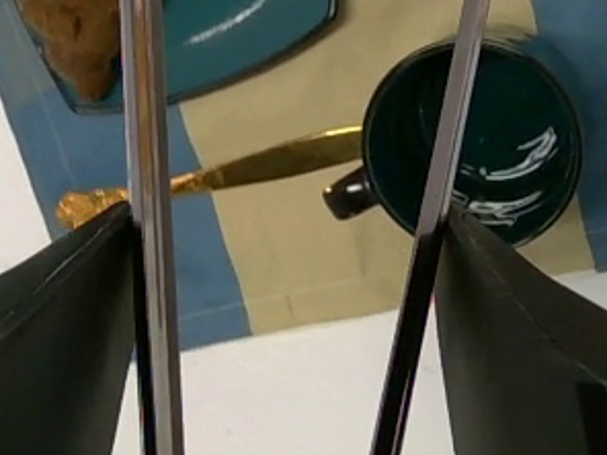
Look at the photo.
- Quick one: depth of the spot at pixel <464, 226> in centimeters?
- Approximately 12.9 cm.
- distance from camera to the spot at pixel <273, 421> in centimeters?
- The camera is 49.8 cm from the spot at pixel <273, 421>.
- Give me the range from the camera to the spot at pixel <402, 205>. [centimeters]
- 34.1 cm.
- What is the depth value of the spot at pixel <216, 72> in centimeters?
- Roughly 41.3 cm.
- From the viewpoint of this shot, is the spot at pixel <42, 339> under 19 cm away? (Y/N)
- Y.
